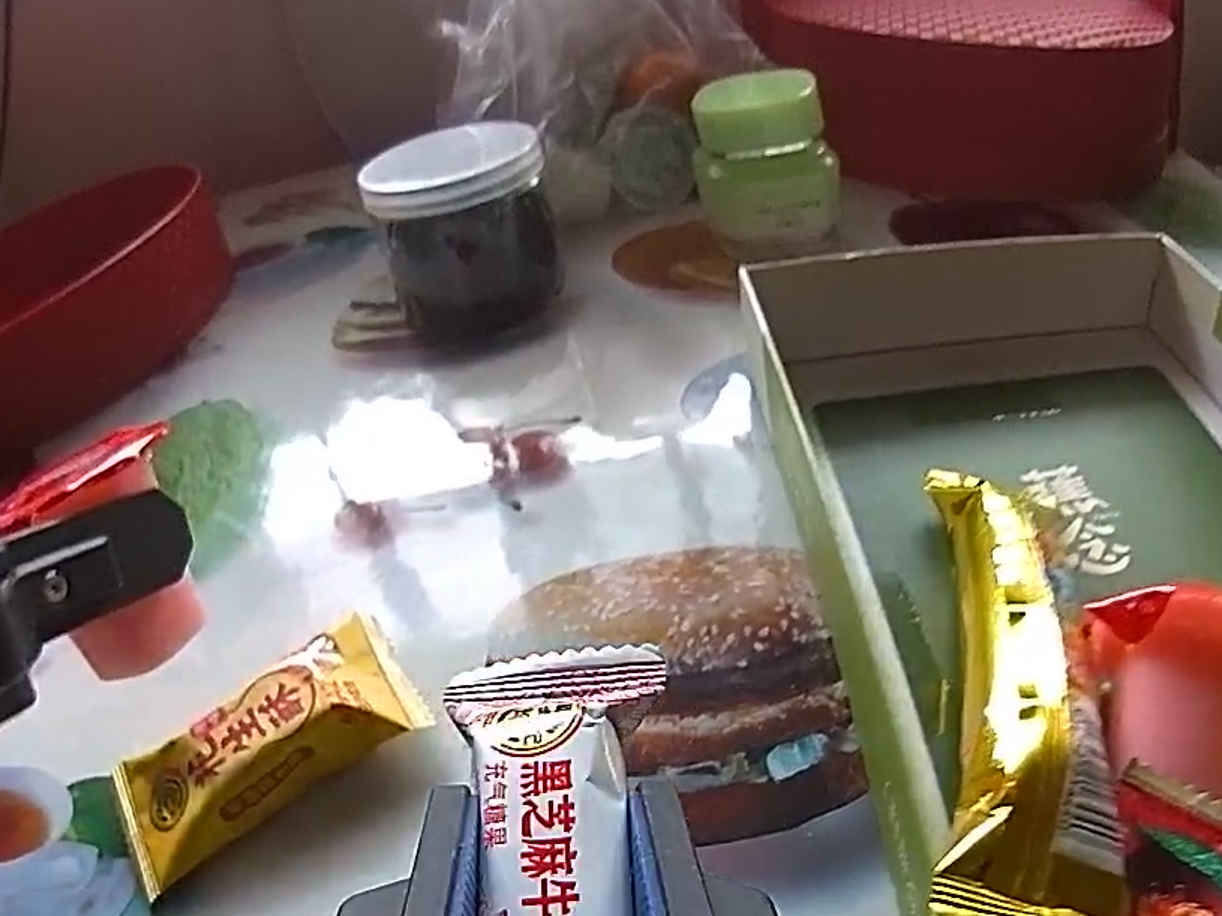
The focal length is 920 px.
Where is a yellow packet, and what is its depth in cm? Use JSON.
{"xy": [324, 705], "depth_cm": 19.4}
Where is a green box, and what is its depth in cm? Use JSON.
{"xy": [991, 360], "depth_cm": 25.8}
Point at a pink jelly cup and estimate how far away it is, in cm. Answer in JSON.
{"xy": [1183, 658], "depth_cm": 13.5}
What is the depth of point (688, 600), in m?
0.220
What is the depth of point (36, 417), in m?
0.349
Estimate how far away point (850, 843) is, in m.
0.166
